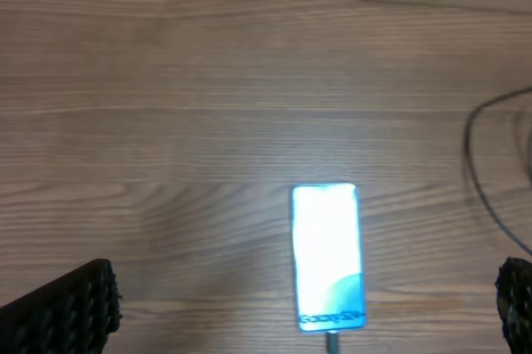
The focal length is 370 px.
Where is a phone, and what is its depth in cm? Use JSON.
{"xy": [326, 230], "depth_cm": 41.9}
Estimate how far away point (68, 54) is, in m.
0.431
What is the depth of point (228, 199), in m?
0.419
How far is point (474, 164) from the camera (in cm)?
47.5
